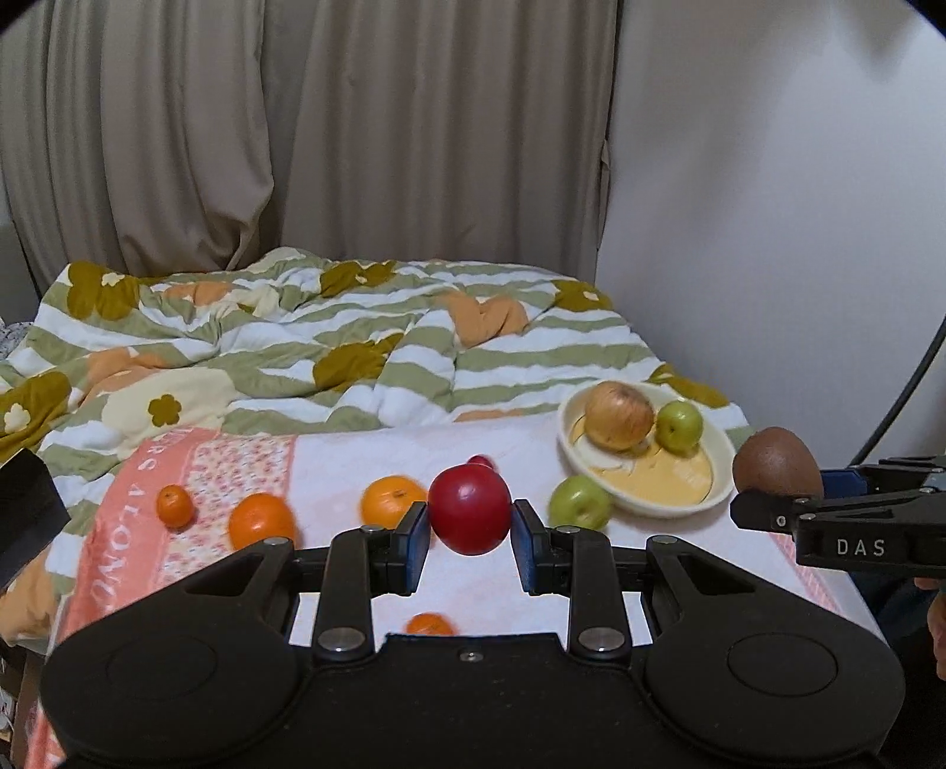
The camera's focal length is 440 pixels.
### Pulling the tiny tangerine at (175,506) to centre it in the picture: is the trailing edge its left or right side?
Left.

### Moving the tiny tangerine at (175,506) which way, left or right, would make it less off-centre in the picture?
Right.

